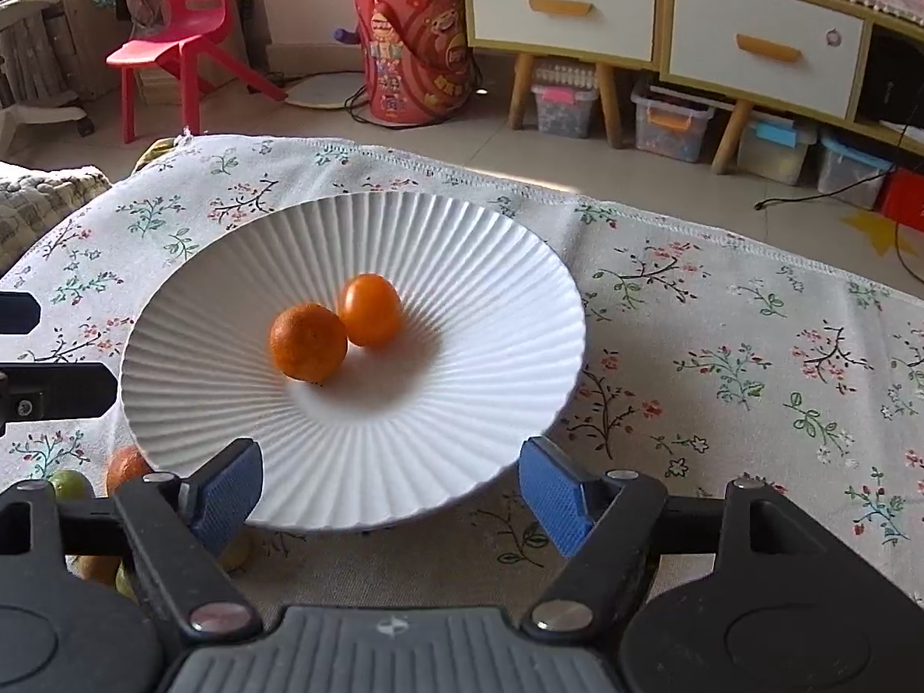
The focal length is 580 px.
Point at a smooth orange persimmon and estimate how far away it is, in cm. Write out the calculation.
Position in the image: (371, 313)
Edge pixels: (358, 276), (384, 345)
Apparent size = sqrt((384 - 358)^2 + (345 - 276)^2) = 74 px
Real size ≈ 3.6 cm
Distance from the camera = focal length * real size / apparent size = 580 * 3.6 / 74 = 28.2 cm
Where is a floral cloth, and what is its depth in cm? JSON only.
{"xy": [734, 355], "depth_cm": 26.7}
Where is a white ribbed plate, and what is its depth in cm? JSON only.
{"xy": [418, 421], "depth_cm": 24.1}
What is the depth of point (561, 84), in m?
1.081
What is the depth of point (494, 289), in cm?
27.9
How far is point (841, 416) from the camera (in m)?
0.227
